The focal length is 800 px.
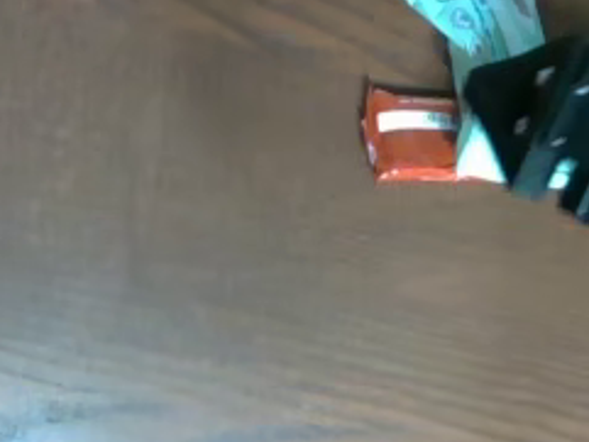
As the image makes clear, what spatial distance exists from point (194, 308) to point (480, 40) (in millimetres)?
200

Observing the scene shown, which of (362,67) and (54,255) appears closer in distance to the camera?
(54,255)

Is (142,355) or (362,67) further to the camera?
(362,67)

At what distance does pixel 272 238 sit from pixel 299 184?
3.1 cm

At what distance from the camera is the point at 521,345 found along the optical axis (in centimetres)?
42.6

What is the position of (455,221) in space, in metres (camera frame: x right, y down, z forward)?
(0.088, 0.000, 0.424)

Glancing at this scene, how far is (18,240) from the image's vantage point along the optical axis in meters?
0.387

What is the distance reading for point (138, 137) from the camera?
0.399 metres

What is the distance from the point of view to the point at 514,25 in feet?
1.352

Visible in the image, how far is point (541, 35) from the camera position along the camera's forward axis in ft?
1.369

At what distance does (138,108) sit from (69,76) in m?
0.033

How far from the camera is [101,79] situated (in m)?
0.398

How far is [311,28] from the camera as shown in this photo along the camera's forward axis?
417 mm

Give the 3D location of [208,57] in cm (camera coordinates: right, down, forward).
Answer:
(-4.0, -7.9, 40.7)

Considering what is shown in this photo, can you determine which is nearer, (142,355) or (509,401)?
(142,355)

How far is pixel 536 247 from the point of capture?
0.430 m

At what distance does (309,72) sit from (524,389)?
8.15 inches

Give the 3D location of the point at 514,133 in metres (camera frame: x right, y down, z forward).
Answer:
(0.093, -0.037, 0.328)

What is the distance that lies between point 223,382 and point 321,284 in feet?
0.226

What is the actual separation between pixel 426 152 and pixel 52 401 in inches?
8.46

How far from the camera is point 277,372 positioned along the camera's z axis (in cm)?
40.3
